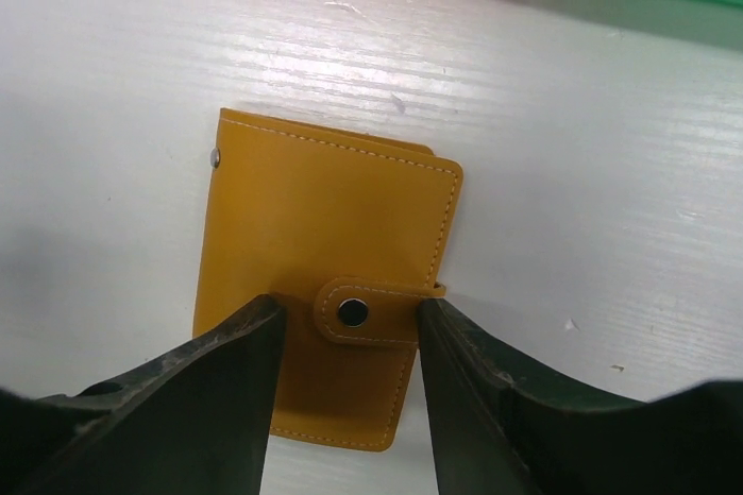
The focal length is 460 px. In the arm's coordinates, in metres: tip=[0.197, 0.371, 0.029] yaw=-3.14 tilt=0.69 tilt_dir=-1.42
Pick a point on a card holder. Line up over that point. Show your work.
Card holder: pixel (325, 234)
Going straight down, the gripper lands at: (350, 309)
Offset right in the image ≈ -0.008 m
Offset up in the image ≈ 0.025 m
Image right, in the arm's axes = (cos(yaw), sin(yaw)) = (cos(-3.14), sin(-3.14)) = (-1.000, -0.002)
Image up, in the arm's axes = (-sin(yaw), cos(yaw)) = (0.002, -1.000)
Move = offset right × image right + offset up × image up = -0.008 × (-1.000, -0.002) + 0.025 × (0.002, -1.000) = (0.008, -0.025) m
New position = tip + move = (0.197, 0.371) + (0.008, -0.025) = (0.205, 0.346) m
Distance to move = √(0.008² + (-0.025)²) = 0.026 m
Already lined up (within 0.02 m)? 0.026 ≥ 0.02, so no
